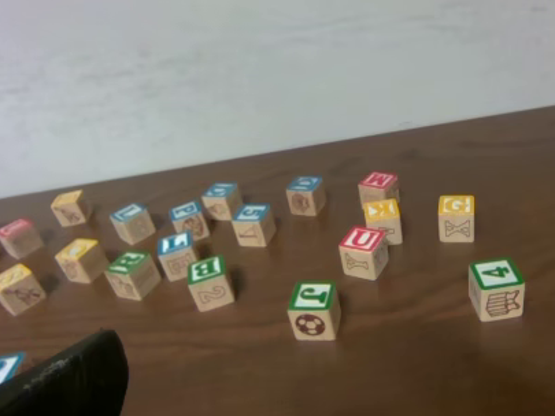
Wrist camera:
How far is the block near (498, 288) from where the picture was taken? 29.8 centimetres
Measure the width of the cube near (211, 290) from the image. 3.1 centimetres
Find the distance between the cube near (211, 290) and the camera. 35.8 centimetres
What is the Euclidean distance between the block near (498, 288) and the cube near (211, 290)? 21.9 centimetres
